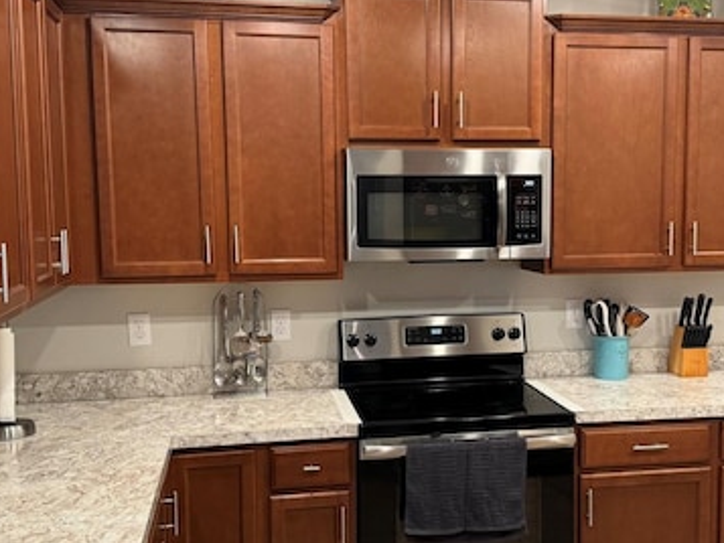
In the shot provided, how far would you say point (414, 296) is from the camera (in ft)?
11.4

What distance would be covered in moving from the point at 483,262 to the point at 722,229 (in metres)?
0.92

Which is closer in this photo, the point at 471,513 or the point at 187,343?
the point at 471,513

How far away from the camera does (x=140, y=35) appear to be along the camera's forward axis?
9.84 feet

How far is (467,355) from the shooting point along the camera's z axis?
344 cm

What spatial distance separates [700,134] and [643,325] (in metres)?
0.80

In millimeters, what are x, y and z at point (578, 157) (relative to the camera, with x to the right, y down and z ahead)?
(792, -418, 3219)

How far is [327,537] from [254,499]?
27 centimetres

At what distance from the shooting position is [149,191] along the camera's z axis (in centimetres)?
305

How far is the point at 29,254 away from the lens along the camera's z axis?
2.34 metres

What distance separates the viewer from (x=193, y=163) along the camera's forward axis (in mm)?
3048

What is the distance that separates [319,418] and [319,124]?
994 mm

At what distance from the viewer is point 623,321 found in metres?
3.48

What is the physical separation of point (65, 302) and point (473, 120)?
5.27ft

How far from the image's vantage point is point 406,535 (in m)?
2.86

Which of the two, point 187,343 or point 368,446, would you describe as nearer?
point 368,446

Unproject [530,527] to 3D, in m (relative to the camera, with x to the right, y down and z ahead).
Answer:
(0.56, 0.85, 2.92)

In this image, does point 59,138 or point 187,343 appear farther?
point 187,343

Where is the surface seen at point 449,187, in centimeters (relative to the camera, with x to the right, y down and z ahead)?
(31, -29, 310)

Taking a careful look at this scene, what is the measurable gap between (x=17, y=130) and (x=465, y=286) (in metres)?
1.80

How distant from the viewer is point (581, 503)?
2977mm
